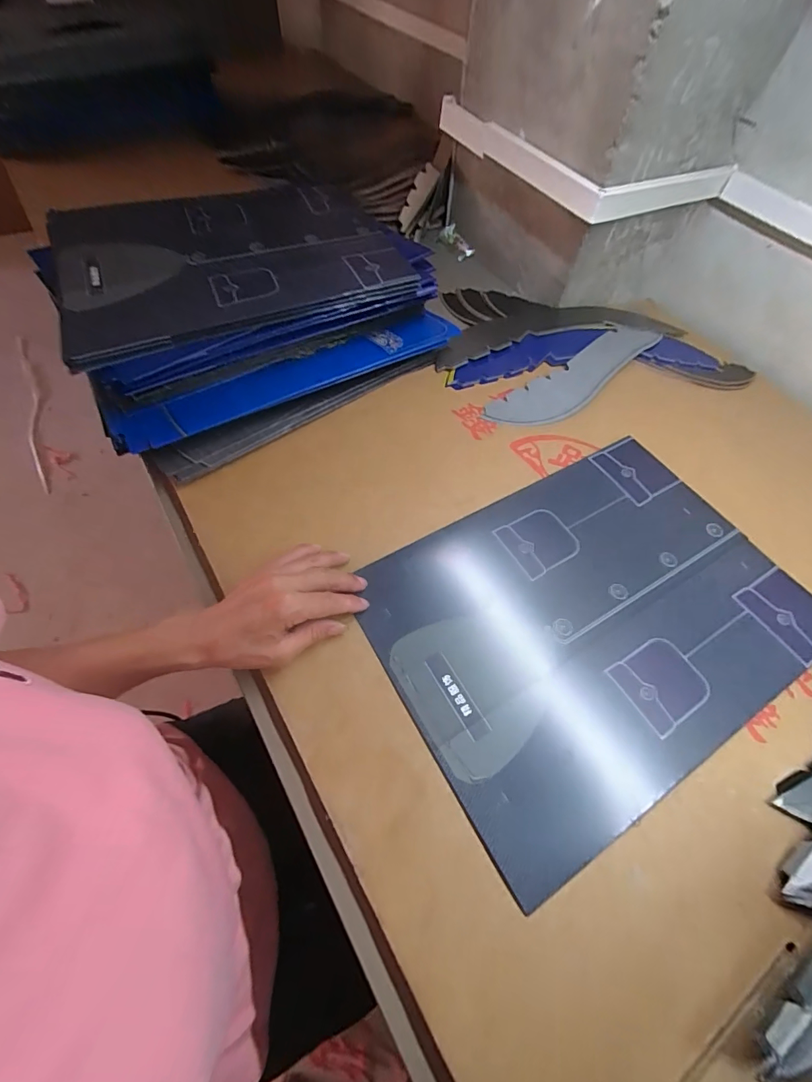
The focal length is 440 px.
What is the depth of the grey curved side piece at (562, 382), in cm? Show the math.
Opposite edges: (504, 423), (654, 332)
Actual size ~ 23.2 cm
Apparent size = sqrt((654 - 504)**2 + (423 - 332)**2) = 175 px
Depth = focal length * actual size / apparent size = 440 * 23.2 / 175 = 58.3 cm
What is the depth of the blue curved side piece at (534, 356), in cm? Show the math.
Opposite edges: (452, 372), (600, 336)
Actual size ~ 20.5 cm
Apparent size = sqrt((600 - 452)**2 + (372 - 336)**2) = 152 px
Depth = focal length * actual size / apparent size = 440 * 20.5 / 152 = 59.3 cm
